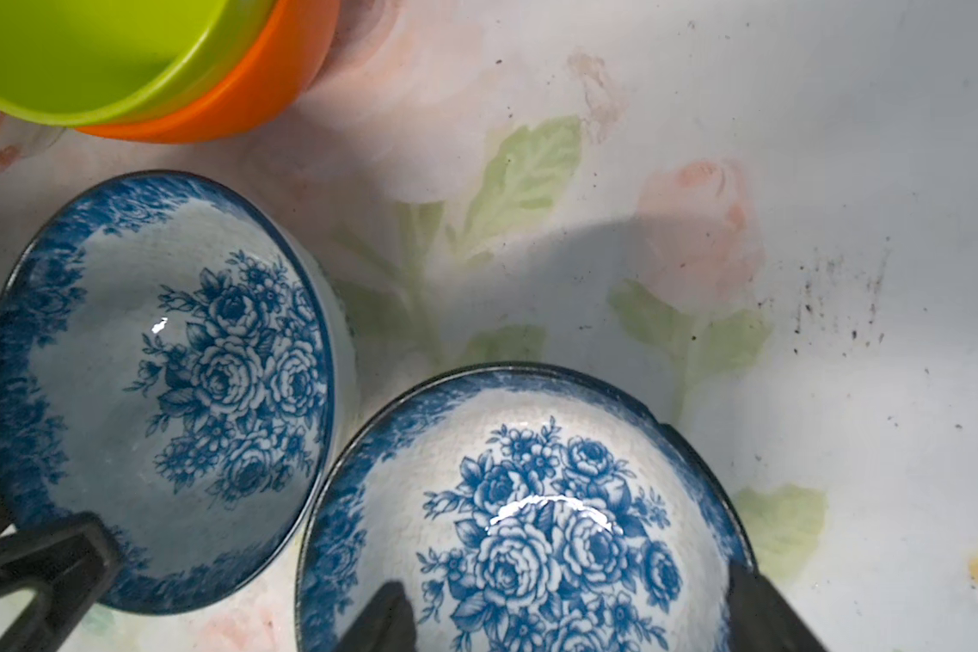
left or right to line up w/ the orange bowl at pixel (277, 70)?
Left.
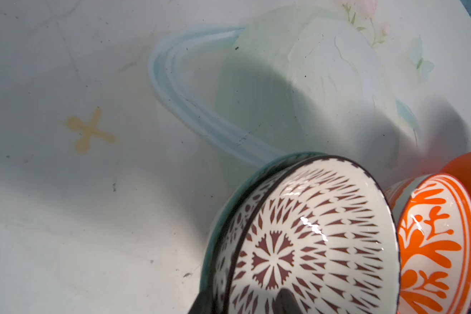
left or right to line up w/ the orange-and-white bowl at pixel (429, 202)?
Right.
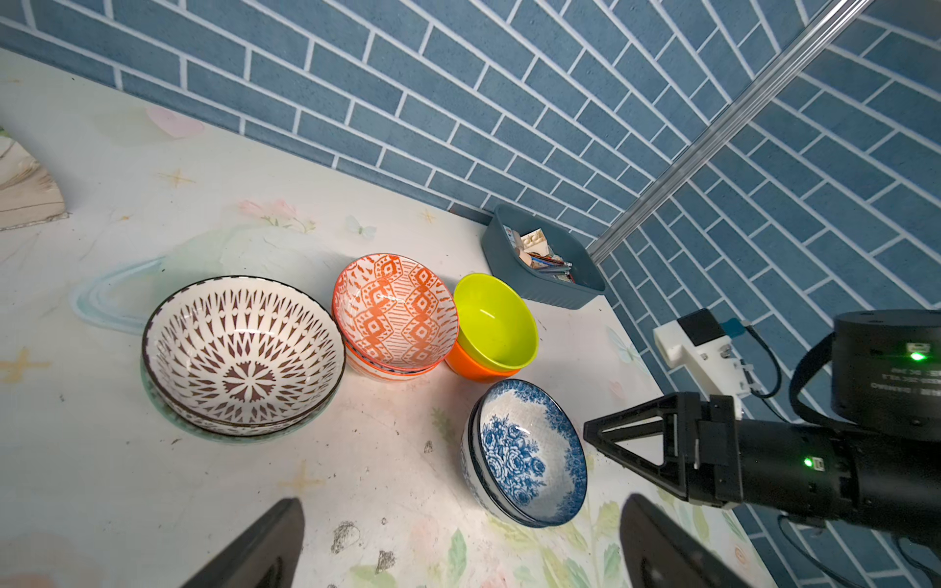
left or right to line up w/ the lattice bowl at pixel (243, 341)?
Left.
